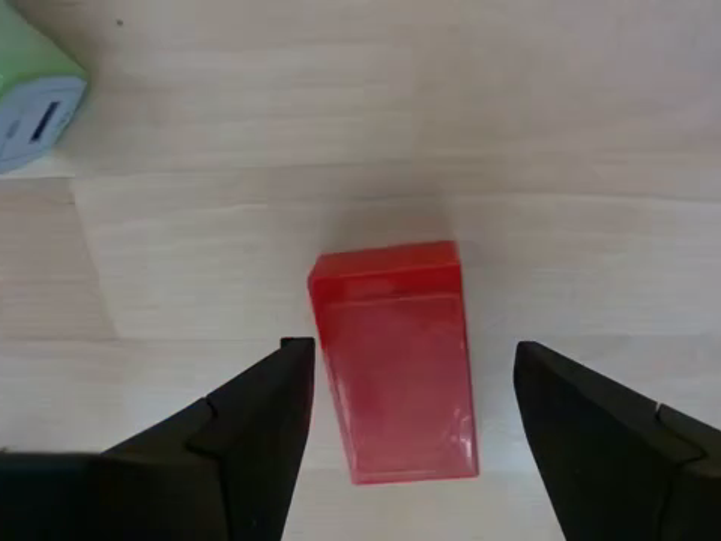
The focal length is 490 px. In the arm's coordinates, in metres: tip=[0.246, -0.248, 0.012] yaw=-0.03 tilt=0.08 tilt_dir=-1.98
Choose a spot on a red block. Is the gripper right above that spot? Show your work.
Red block: pixel (394, 361)
Spot straight below the gripper: (412, 349)
Offset right in the image ≈ -0.004 m
Offset up in the image ≈ -0.003 m
Image right, in the arm's axes = (cos(yaw), sin(yaw)) = (cos(-0.03), sin(-0.03)) = (1.000, -0.030)
Image up, in the arm's axes = (-sin(yaw), cos(yaw)) = (0.030, 1.000)
Move = offset right × image right + offset up × image up = -0.004 × (1.000, -0.030) + (-0.003) × (0.030, 1.000) = (-0.004, -0.003) m
Goal = tip + move = (0.246, -0.248) + (-0.004, -0.003) = (0.242, -0.251) m
Length of the move = √((-0.004)² + (-0.003)²) = 0.005 m
Lined up (within 0.02 m)? 0.005 < 0.02, so yes
